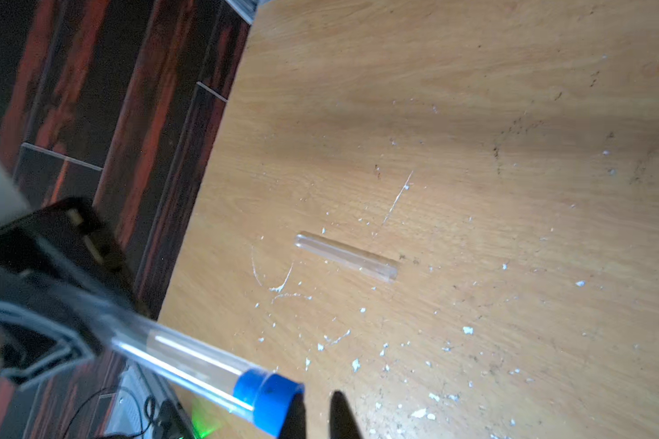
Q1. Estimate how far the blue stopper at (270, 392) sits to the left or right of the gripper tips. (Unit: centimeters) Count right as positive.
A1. -1.3

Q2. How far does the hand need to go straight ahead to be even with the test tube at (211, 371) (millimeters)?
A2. 9

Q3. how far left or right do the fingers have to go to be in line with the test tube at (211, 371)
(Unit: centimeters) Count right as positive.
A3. -3.4

